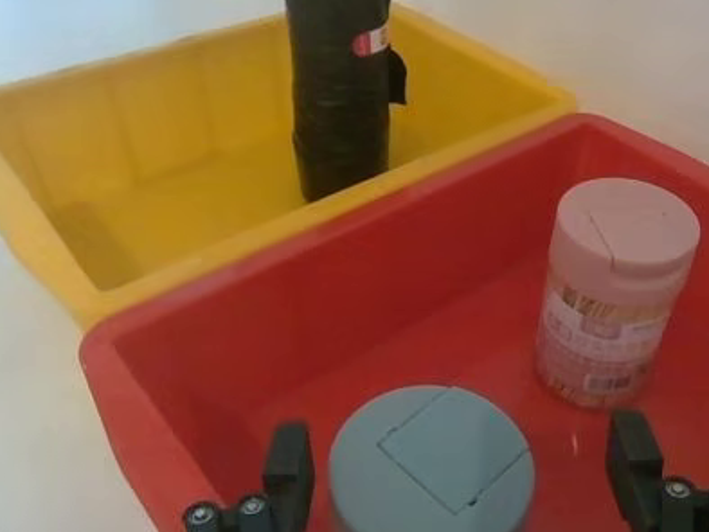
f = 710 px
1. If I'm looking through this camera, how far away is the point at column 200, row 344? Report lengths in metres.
0.239
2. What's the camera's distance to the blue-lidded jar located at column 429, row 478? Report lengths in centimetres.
15.0
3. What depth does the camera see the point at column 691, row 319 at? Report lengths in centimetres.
27.9
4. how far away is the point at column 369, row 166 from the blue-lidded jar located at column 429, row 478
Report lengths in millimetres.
219
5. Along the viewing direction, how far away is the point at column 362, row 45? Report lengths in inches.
12.2
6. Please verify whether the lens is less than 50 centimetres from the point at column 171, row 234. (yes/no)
yes
